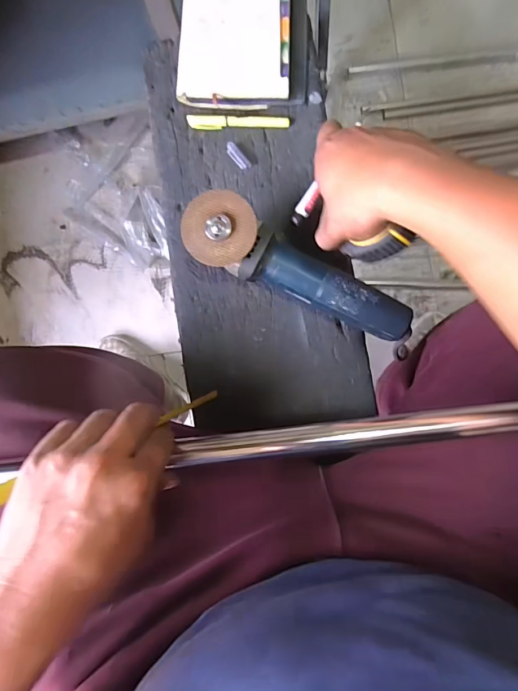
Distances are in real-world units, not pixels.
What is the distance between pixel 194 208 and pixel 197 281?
0.113 meters

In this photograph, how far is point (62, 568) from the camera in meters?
0.234

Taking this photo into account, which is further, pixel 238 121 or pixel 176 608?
pixel 238 121

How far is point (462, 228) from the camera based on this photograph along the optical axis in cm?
25.7

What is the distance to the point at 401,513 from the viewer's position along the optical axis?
0.369 metres

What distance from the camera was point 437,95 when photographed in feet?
3.102

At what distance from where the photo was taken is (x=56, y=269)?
1002 millimetres

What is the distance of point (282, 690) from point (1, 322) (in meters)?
1.037

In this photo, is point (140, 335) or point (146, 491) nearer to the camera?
point (146, 491)

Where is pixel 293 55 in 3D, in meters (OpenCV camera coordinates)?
(0.048, -0.400, 0.568)

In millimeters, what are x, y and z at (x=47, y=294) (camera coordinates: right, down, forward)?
(-514, -124, 1001)

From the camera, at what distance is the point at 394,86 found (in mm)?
943

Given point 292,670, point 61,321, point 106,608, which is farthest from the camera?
point 61,321

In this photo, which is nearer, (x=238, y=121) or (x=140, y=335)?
(x=238, y=121)

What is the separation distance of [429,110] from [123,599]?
1.096 meters

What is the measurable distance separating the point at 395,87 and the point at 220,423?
0.875 m

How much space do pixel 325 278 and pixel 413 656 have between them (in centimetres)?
36.8

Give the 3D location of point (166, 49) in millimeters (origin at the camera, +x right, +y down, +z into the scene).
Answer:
(-132, -421, 587)

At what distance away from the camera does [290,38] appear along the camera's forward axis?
1.832 feet

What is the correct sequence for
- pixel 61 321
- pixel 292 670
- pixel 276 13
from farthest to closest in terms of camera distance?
pixel 61 321 → pixel 276 13 → pixel 292 670

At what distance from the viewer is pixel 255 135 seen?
57.3 centimetres

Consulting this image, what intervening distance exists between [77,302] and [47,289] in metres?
0.079

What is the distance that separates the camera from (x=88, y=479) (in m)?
0.251
